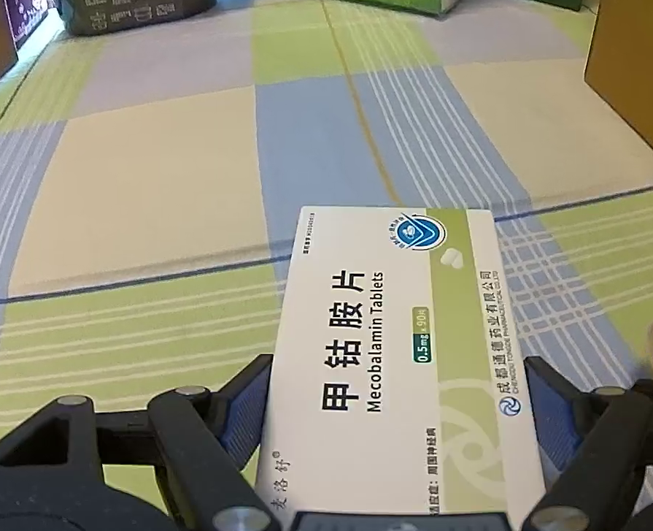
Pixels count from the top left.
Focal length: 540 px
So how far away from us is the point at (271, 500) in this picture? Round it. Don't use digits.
Five inches.
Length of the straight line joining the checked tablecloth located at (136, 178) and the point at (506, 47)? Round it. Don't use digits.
Thirteen inches.
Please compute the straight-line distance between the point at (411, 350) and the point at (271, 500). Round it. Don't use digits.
Two inches.
